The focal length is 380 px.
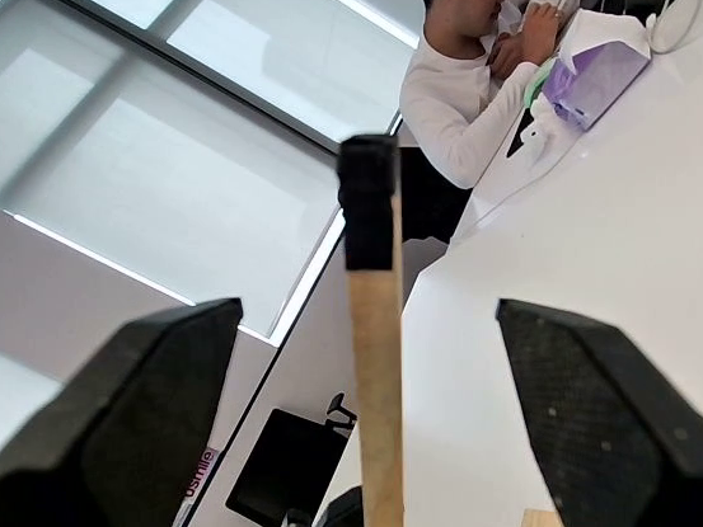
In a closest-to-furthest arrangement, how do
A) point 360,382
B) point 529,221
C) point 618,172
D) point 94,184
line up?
1. point 360,382
2. point 618,172
3. point 529,221
4. point 94,184

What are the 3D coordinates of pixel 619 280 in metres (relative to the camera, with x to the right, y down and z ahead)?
(0.217, 0.014, 0.311)

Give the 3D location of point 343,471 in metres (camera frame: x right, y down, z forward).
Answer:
(-0.014, 0.372, 0.660)

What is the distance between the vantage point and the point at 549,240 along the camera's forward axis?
449mm

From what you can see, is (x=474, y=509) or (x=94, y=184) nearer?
(x=474, y=509)

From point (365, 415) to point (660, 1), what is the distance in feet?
2.243

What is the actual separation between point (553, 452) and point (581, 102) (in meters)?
0.555

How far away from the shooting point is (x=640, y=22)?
0.501 metres

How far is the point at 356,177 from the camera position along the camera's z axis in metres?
0.074

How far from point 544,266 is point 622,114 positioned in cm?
19.9

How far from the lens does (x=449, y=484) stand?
367 mm

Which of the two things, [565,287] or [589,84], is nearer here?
[565,287]

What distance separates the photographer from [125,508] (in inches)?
2.20

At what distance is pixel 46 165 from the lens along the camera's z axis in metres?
1.884

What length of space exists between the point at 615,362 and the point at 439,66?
113.4cm

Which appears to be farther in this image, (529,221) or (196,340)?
(529,221)

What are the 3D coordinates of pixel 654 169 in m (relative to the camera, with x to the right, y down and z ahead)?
(0.270, -0.083, 0.349)

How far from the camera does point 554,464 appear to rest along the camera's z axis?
0.071m

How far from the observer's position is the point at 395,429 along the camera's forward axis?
0.086 m

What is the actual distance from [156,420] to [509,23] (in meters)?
1.285

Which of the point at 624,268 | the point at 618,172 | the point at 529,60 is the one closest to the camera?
the point at 624,268

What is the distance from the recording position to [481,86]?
102.5cm

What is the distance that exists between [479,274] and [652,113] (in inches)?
10.79
